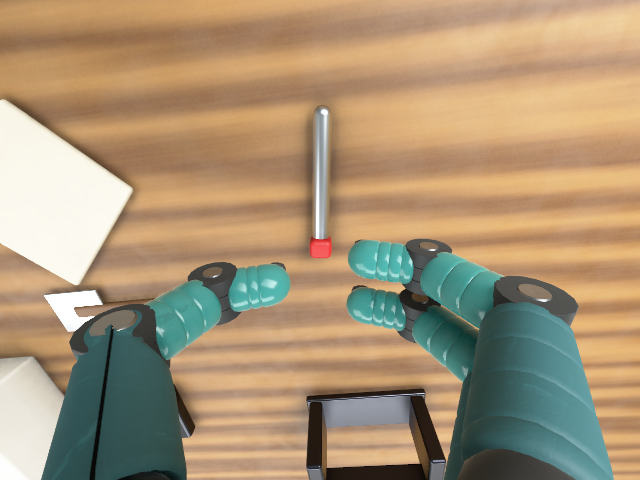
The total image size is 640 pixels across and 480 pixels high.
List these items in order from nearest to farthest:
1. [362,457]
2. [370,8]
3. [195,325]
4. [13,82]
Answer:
1. [195,325]
2. [370,8]
3. [13,82]
4. [362,457]

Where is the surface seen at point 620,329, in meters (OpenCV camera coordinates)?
(0.395, 0.118, 0.343)

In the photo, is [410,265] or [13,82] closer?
[410,265]

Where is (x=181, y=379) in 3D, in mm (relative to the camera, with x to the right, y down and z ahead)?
(-210, 212, 396)

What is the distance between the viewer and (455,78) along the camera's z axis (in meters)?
0.23

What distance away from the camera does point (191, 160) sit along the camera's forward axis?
26.4 centimetres

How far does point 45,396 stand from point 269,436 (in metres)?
0.34

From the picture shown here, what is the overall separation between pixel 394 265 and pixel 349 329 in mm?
279

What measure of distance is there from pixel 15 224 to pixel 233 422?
15.88 inches

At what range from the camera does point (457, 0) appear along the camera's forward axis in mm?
210

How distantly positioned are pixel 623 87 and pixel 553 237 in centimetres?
14.6

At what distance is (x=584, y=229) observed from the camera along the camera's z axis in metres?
0.29

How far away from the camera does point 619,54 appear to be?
0.730 feet

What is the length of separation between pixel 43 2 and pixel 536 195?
0.48 metres

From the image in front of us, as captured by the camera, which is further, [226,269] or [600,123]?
[600,123]

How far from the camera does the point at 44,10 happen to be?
8.52 inches

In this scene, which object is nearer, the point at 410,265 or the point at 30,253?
the point at 410,265

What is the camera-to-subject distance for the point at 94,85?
0.24 m

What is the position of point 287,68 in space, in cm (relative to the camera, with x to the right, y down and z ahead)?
(-2.9, -15.1, 23.0)

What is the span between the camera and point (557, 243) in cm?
29.5

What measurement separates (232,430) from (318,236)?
0.40 metres

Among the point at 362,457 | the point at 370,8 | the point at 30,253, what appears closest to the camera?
the point at 370,8

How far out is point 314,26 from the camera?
0.715 feet
